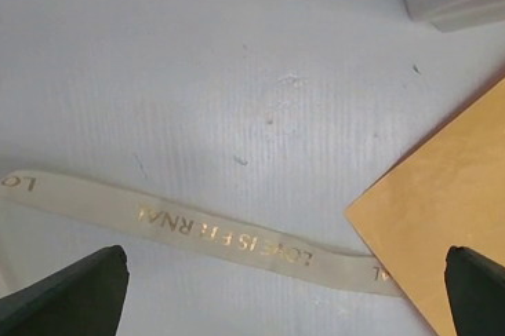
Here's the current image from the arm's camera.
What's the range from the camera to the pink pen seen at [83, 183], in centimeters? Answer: not visible
From the camera, how far is the cream ribbon seen at [218, 233], in centimeters? Answer: 32.0
